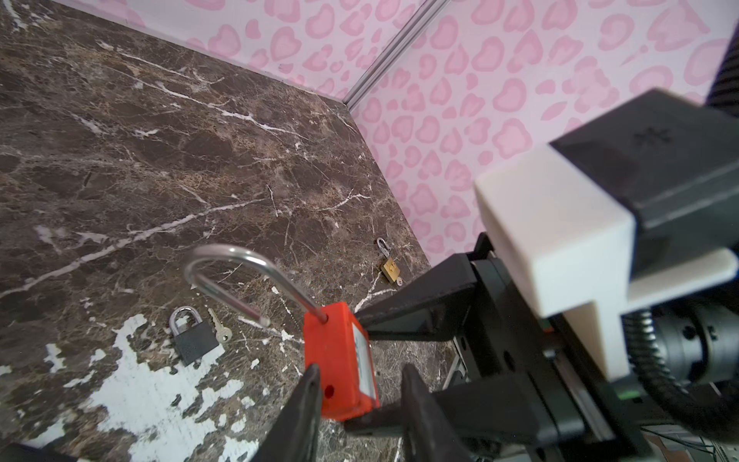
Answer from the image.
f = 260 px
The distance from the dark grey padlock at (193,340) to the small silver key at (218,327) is 3.1 cm.
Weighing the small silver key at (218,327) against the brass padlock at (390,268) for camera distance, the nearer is the small silver key.
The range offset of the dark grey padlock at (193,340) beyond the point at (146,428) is 3.9 cm.
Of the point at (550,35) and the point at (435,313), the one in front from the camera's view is the point at (435,313).
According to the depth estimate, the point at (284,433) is 6.3 cm from the camera.
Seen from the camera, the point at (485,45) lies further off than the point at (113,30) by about 28.6 cm.
